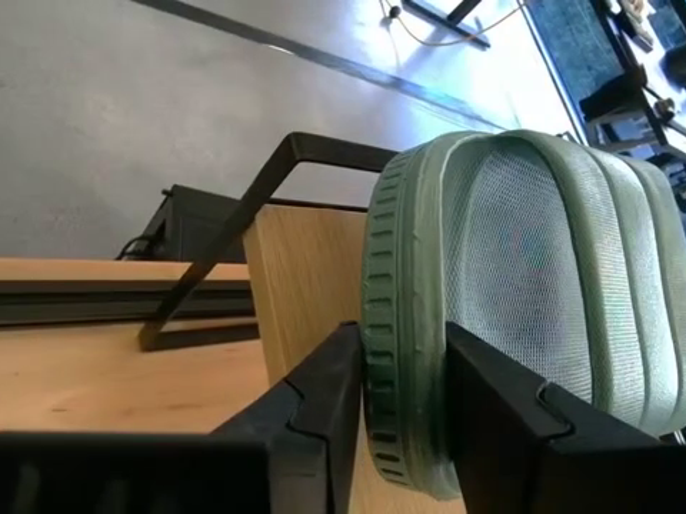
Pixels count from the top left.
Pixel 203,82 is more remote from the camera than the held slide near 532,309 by 1.3 m.
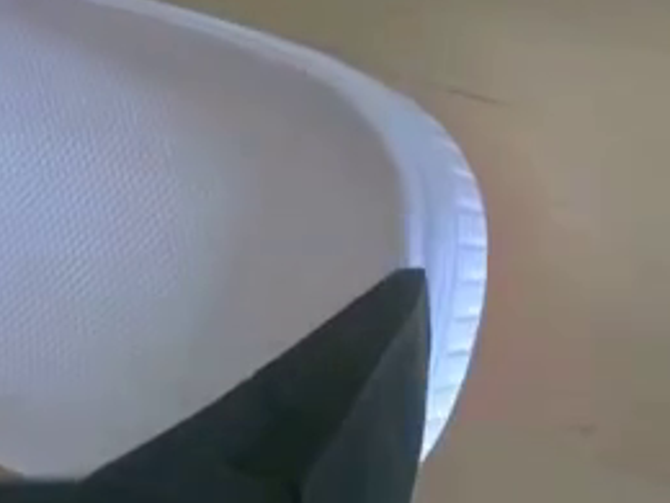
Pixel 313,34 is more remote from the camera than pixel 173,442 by 0.1 m.
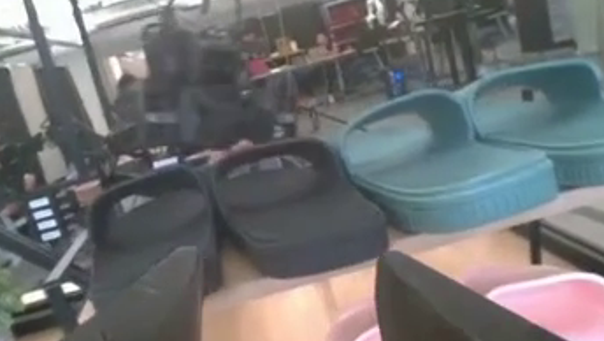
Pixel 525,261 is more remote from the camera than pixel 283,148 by 0.2 m.
